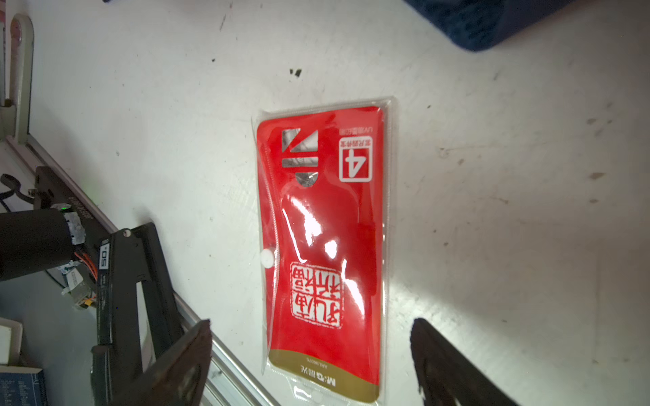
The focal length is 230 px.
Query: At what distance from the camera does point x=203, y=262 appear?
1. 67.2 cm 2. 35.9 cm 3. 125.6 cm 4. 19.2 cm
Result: 4. 19.2 cm
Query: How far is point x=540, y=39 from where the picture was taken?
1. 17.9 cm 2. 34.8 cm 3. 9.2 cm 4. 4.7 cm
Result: 3. 9.2 cm
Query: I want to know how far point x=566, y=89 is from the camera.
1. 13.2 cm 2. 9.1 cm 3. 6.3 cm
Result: 2. 9.1 cm
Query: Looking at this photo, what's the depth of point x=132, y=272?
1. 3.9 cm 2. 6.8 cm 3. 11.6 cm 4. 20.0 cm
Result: 4. 20.0 cm
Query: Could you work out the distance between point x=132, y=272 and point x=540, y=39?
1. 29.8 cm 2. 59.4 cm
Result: 1. 29.8 cm
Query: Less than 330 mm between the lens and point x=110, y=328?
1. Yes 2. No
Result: 1. Yes
